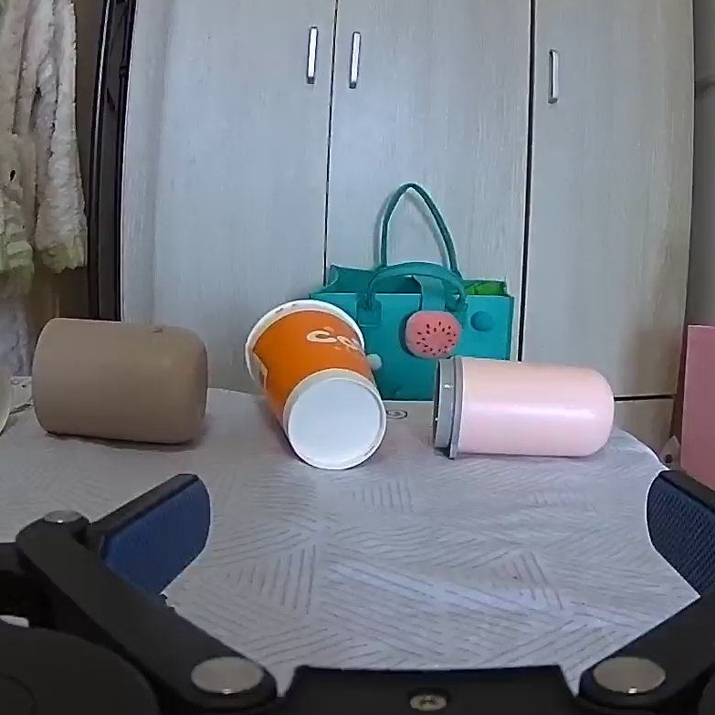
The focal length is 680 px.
Moving the pink tumbler only sideways to close the gap with the orange cup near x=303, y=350, does it go right or left?
Answer: left
Horizontally speaking, is the orange cup between the pink tumbler and the right edge of the image?
Answer: no
